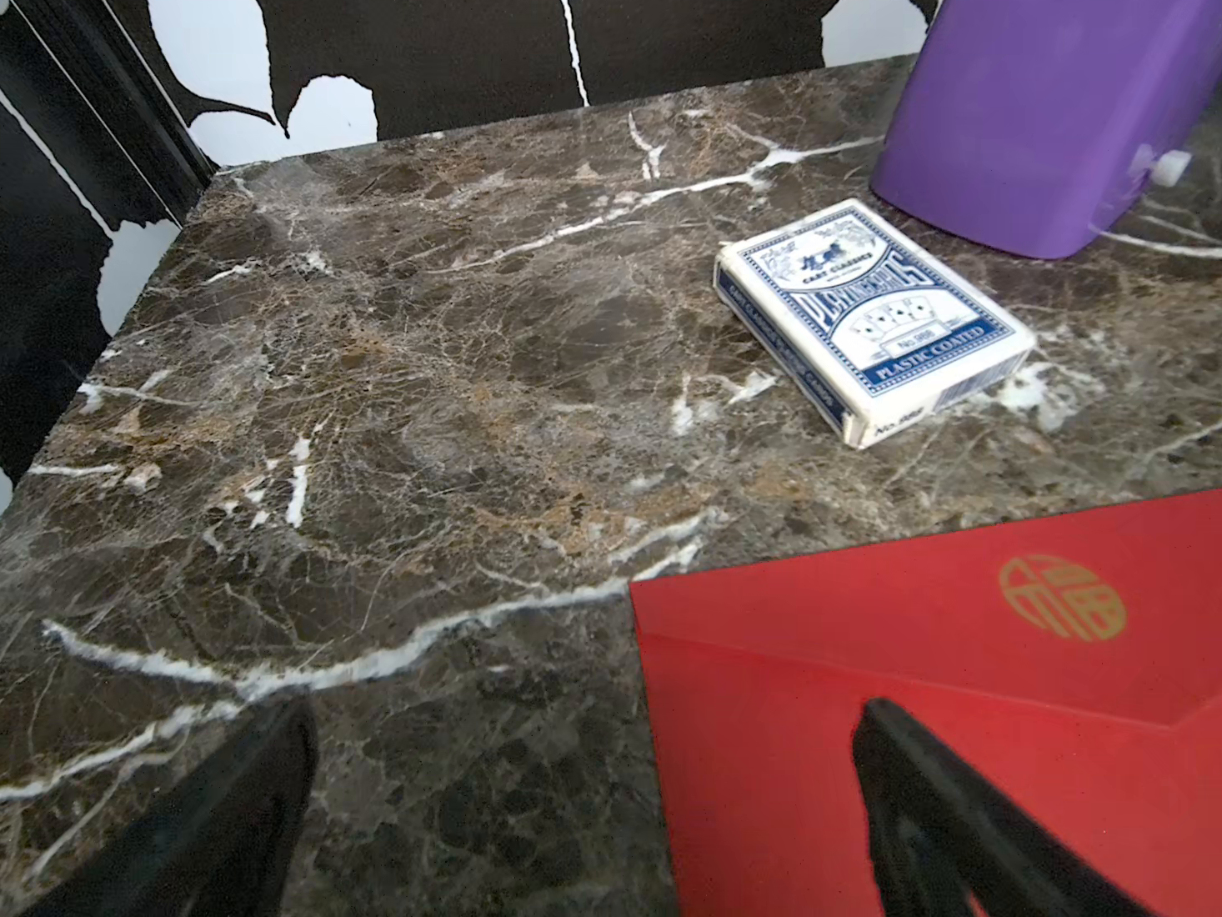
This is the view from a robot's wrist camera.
Seen from the camera, does reaching the white card pack from its left put the hand between the red envelope and the white card pack?
No.
Suppose the white card pack stays put and the red envelope is blown toward it. Would the red envelope drift to the right in the photo?
No.
